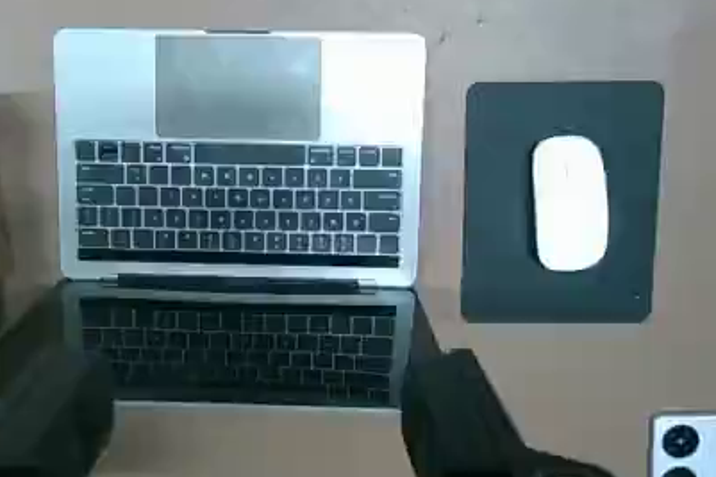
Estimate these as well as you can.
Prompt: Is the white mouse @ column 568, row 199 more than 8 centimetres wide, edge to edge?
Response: No.

